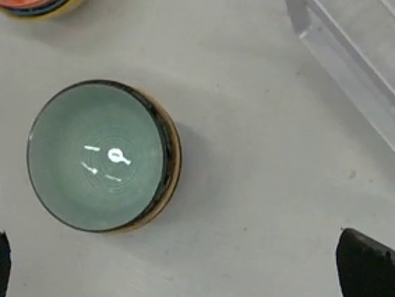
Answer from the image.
(1) I'm curious how wide the green bowl at pixel (101, 155) is. A rough figure will do.
Solution: 5 inches
(2) How far away does the green bowl at pixel (101, 155) sit from the point where this was shot? A rough figure will do.
Solution: 17 inches
